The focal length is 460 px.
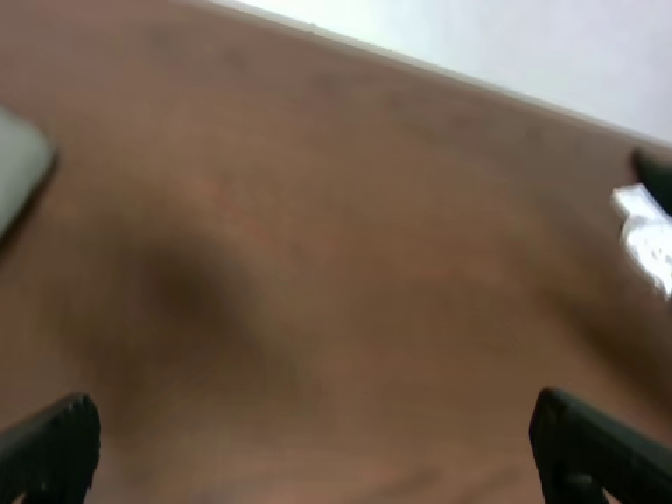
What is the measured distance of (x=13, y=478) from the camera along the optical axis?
2.64 inches

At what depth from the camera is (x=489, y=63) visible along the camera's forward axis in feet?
2.201

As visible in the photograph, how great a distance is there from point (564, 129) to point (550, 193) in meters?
0.174

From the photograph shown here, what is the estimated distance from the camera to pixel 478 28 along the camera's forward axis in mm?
623

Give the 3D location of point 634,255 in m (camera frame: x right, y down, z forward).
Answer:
(0.397, 0.005, 0.628)

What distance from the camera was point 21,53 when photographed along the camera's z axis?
0.399 metres

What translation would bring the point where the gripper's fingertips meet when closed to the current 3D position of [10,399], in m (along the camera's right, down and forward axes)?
(-0.197, 0.059, 0.175)

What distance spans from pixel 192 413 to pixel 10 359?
0.124 m

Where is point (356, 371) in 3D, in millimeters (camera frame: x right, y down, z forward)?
(16, 99, 379)

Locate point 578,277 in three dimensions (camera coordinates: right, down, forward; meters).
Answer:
(0.290, 0.031, 0.562)

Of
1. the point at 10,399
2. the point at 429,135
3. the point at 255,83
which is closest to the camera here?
the point at 10,399

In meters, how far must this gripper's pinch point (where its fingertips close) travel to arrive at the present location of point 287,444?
0.257

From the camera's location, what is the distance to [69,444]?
82 millimetres

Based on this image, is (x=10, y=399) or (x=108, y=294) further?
(x=108, y=294)

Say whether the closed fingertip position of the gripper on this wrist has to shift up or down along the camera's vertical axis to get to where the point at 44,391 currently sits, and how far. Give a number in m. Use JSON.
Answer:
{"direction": "down", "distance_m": 0.056}

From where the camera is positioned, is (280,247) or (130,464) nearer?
(130,464)

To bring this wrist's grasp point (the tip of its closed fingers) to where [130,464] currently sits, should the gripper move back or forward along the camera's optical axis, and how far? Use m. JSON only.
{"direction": "forward", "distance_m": 0.186}

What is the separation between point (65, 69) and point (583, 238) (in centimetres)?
62.5

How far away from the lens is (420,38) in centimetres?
62.7

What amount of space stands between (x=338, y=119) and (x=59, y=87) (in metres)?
0.287

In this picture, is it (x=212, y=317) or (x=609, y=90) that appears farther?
(x=609, y=90)

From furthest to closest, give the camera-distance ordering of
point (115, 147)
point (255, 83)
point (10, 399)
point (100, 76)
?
point (255, 83)
point (100, 76)
point (115, 147)
point (10, 399)

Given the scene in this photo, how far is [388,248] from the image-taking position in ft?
1.515

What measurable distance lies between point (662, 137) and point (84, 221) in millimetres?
935

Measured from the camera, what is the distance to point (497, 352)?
0.452 m

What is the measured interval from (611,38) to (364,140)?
408 mm

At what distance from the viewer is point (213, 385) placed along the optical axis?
1.068ft
